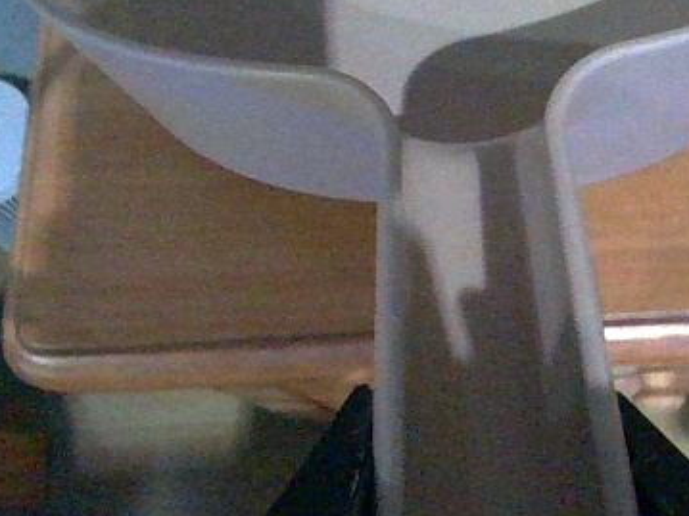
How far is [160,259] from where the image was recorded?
9.24 inches

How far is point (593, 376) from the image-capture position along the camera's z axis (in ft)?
0.28

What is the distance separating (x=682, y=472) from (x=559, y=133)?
49 millimetres

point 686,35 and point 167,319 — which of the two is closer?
point 686,35

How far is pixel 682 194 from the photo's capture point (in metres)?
0.22

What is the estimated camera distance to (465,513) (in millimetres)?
91

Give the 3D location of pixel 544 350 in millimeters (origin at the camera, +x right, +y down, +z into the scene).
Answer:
(26, 12, 98)

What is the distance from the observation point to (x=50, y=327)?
0.23 m

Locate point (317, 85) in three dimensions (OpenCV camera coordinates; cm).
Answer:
(-0.4, -2.6, 11.6)

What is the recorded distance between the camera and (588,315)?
88 millimetres

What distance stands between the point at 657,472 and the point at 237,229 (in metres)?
0.17

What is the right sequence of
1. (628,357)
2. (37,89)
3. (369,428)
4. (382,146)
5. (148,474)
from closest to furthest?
(369,428) < (382,146) < (628,357) < (37,89) < (148,474)

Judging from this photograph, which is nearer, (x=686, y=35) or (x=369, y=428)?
(x=369, y=428)

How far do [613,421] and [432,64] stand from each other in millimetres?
146

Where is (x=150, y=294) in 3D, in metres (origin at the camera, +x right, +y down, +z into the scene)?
(-0.056, 0.011, 0.232)

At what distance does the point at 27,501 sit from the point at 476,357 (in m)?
0.68

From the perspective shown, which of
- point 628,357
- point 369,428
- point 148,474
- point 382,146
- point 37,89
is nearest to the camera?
point 369,428

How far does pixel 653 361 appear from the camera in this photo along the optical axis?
21.4cm

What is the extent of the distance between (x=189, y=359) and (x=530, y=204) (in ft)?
0.47

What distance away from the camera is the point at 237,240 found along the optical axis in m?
0.23

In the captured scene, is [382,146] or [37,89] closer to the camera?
[382,146]

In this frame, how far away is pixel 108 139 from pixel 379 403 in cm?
19.0

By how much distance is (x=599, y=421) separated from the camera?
3.21 inches
